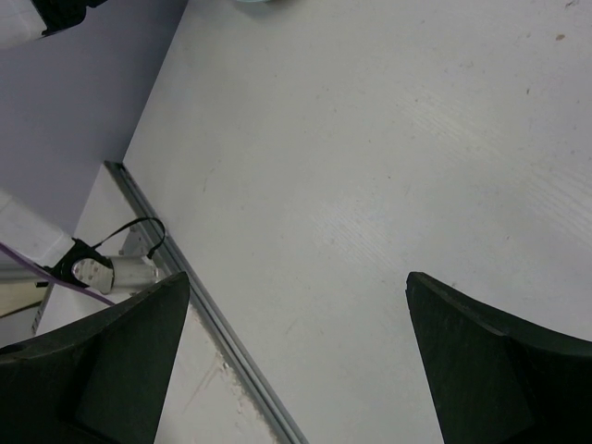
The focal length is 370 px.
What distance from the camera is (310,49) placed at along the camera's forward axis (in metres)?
0.464

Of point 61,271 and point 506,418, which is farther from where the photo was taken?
point 61,271

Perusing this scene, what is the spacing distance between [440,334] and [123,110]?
0.794 m

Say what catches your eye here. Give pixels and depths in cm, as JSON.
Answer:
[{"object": "metal rail", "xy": [199, 305], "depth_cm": 57.1}]

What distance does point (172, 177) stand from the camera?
0.638m

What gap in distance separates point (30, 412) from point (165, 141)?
653 millimetres

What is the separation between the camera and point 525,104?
316mm

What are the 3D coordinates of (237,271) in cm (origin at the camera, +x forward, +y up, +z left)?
(52.7, -6.8, 9.2)

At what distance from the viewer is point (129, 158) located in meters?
0.737

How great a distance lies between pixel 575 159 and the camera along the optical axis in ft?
0.963

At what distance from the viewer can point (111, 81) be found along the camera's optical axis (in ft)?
2.264

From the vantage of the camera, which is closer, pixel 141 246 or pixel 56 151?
pixel 141 246

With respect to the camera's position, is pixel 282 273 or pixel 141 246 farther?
pixel 141 246

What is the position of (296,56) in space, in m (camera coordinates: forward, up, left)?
(0.477, 0.221, 0.005)

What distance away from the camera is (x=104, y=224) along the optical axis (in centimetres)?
76.4

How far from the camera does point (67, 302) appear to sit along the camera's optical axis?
871mm

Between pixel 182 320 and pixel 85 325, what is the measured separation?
52mm

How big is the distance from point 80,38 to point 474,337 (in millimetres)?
759
